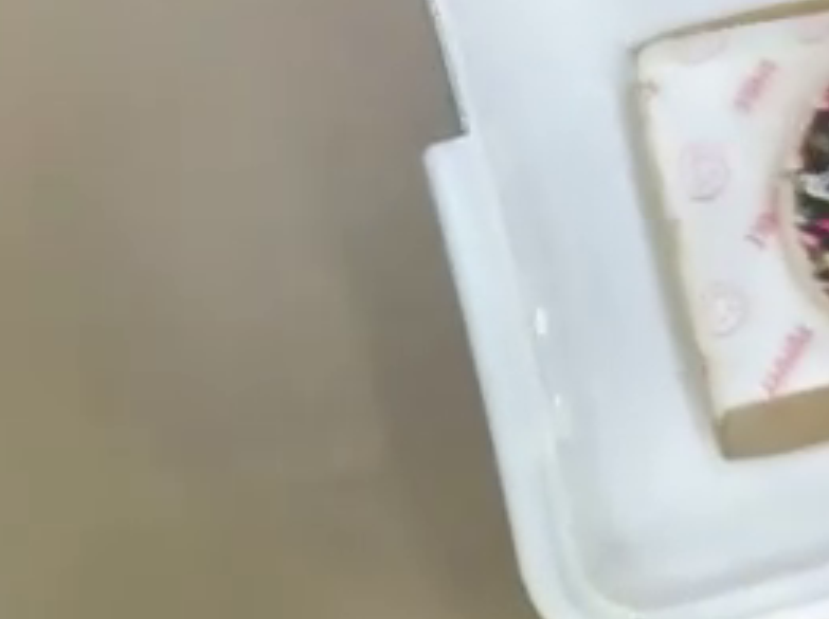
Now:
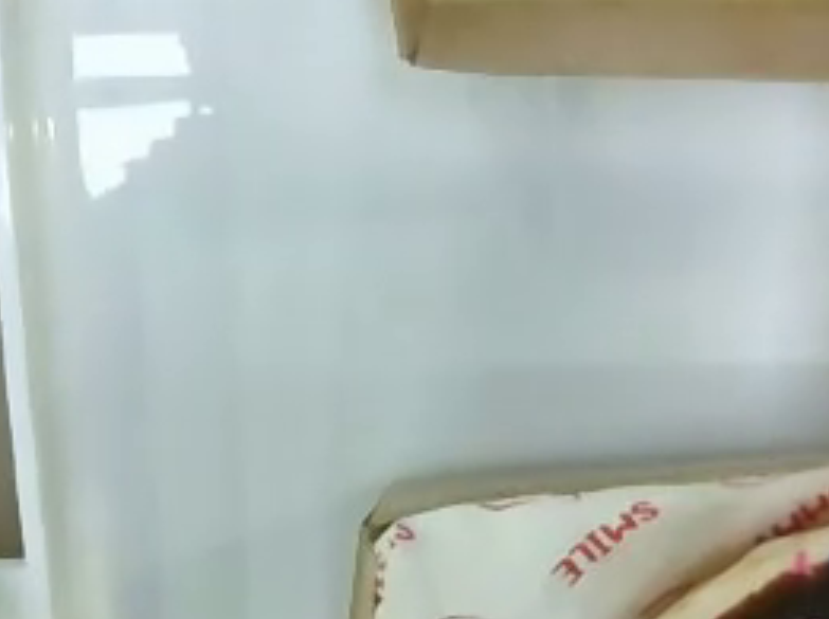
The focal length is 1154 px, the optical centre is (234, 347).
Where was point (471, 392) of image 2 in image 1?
[663, 33]
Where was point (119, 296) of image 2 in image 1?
[484, 14]
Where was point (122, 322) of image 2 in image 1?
[489, 26]
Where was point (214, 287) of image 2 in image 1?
[528, 3]
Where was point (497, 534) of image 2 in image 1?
[697, 90]
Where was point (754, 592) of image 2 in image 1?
out of view
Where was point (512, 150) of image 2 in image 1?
out of view
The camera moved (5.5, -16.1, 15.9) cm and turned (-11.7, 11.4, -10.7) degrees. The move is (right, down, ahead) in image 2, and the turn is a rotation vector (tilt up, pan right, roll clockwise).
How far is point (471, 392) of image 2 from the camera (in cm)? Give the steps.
Match in image 1: (663, 33)
Lens distortion: too large to triangulate
Depth ≈ 18.9 cm
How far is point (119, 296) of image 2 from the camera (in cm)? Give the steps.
Match in image 1: (484, 14)
Lens distortion: too large to triangulate
Depth ≈ 18.1 cm
